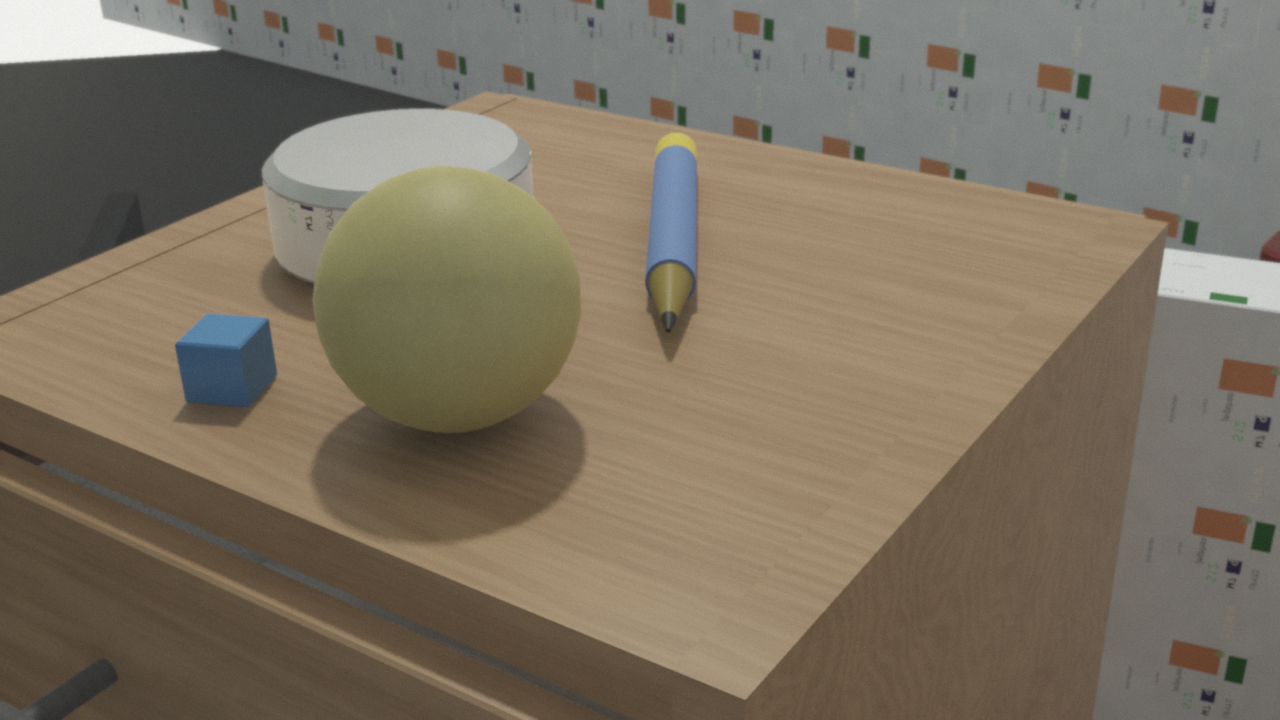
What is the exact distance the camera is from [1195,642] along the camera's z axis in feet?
2.366

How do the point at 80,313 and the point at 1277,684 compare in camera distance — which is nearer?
the point at 80,313

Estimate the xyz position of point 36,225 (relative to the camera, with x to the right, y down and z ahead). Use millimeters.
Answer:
(-1461, -326, 3577)

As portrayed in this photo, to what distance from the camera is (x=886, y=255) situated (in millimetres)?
472

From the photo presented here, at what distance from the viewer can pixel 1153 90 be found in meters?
2.967

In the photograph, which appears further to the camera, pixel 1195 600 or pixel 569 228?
pixel 1195 600

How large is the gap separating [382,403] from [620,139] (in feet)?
0.810

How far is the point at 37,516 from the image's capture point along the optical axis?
394 millimetres

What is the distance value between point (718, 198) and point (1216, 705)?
0.405 meters

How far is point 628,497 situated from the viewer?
1.150 ft

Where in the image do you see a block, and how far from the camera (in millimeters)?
(226, 360), 387 millimeters

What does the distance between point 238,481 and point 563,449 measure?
80 mm

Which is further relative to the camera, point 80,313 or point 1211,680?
point 1211,680

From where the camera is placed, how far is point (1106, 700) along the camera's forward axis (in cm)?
75.7

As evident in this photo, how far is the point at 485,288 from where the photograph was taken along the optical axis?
1.119 feet

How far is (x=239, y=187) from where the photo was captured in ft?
12.377

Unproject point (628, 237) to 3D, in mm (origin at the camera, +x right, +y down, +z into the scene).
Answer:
(-4, -41, 490)

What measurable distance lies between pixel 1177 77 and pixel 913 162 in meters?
0.645
